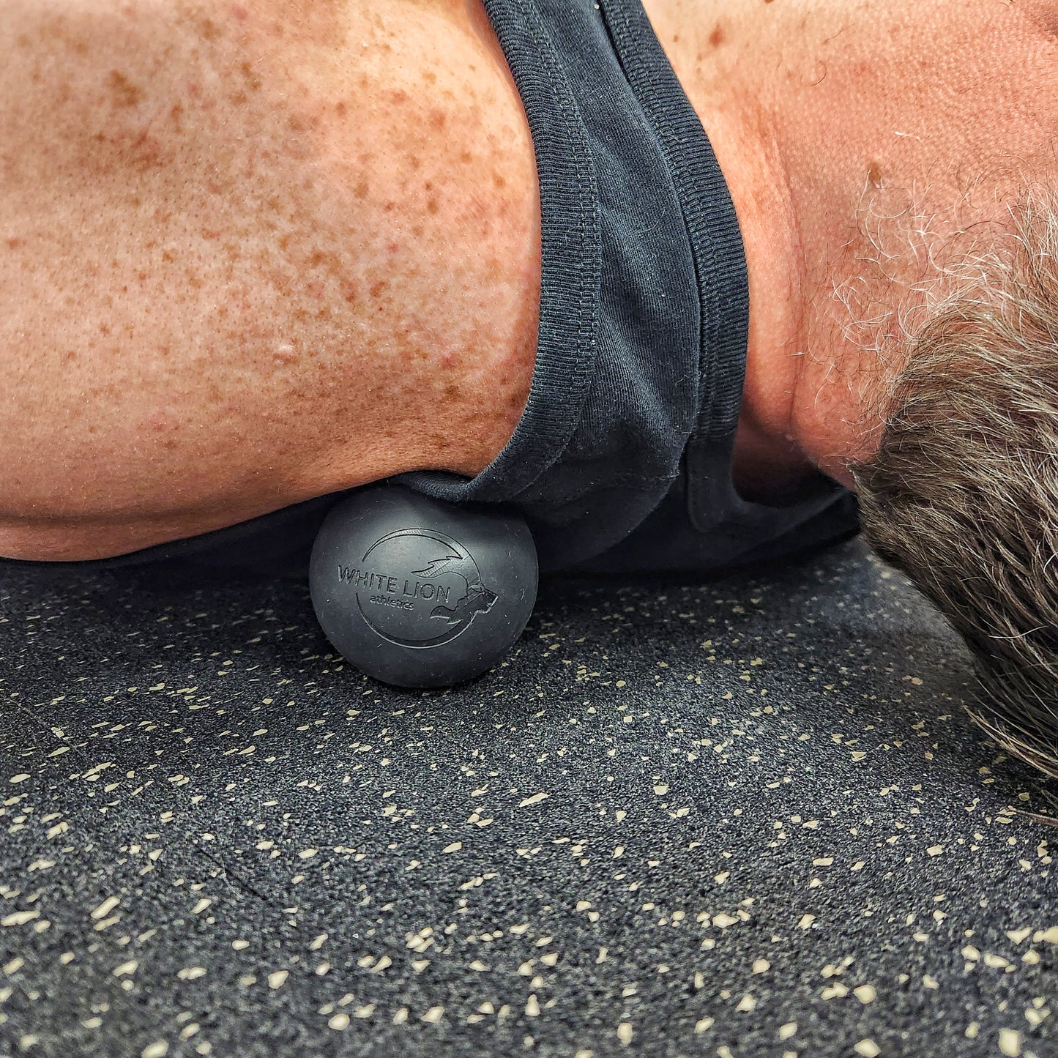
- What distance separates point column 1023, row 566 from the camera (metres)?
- 0.367 metres
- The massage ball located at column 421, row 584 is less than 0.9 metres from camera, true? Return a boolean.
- True
